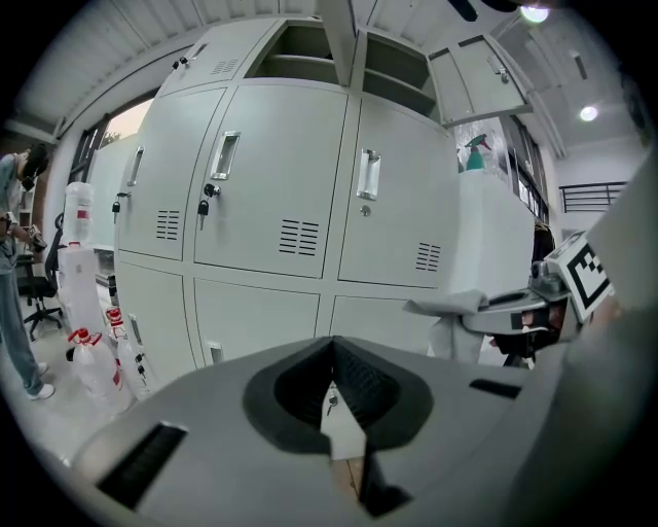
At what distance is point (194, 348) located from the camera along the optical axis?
268mm

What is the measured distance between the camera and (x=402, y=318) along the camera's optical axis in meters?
0.334

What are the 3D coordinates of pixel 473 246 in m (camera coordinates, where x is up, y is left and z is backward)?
(0.042, -0.369, -0.315)

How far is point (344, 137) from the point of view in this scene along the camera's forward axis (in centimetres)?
26.7

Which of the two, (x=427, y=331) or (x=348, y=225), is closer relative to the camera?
(x=348, y=225)

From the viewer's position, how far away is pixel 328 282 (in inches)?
11.72

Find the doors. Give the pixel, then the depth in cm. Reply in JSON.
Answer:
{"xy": [391, 207], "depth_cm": 30.0}

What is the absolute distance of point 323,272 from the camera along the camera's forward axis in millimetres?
294

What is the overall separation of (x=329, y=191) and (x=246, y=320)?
0.994 ft

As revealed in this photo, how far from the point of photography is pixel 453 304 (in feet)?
0.479

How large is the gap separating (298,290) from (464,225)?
0.447 m

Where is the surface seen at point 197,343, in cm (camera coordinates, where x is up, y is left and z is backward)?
(-18.6, 30.4, -26.8)

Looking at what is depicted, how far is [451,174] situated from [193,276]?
65.8 cm

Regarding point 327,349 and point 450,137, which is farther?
point 450,137

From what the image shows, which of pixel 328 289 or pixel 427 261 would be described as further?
pixel 427 261

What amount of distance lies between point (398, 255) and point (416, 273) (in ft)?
0.219

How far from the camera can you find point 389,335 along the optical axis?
0.333 metres

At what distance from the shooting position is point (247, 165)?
0.248 meters
